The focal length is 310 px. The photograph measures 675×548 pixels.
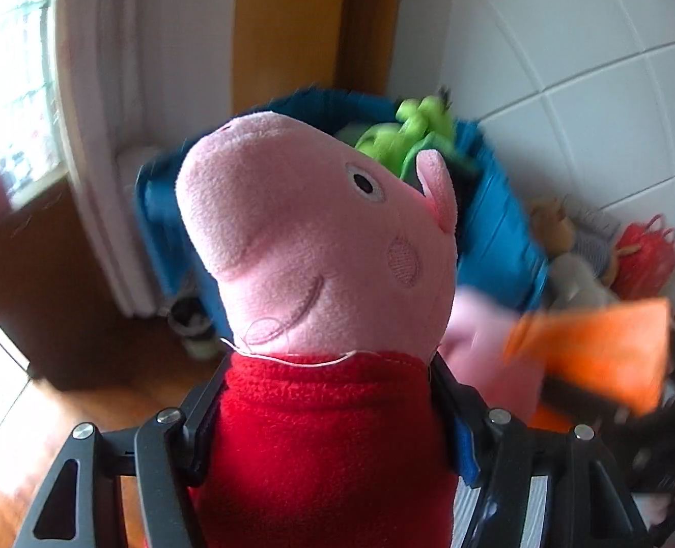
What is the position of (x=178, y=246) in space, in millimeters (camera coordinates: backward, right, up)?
(-344, -192, 33)

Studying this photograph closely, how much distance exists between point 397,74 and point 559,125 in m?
0.497

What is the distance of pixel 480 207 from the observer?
399mm

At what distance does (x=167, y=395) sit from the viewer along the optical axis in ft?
3.565

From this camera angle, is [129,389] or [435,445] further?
[129,389]

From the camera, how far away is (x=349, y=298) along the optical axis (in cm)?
7.8

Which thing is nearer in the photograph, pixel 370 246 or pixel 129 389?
pixel 370 246

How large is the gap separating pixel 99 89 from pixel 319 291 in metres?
1.161

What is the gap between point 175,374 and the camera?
1.157 meters

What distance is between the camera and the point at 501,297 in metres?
0.234

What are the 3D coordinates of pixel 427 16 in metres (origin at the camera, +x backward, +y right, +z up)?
(-0.597, 0.245, 0.687)

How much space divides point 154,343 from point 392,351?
4.863 feet

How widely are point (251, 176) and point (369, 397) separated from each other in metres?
0.062

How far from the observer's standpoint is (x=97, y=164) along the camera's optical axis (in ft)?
2.685

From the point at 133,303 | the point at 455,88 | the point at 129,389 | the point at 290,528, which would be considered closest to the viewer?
the point at 290,528

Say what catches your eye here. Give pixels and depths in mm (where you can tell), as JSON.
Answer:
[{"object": "red bag", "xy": [646, 251]}, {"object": "dark wooden cabinet", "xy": [25, 275]}, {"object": "blue crate", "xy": [499, 235], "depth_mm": 309}, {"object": "red dress", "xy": [328, 455], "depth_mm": 66}]

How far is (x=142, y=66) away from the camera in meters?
0.888

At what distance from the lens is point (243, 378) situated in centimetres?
7.8
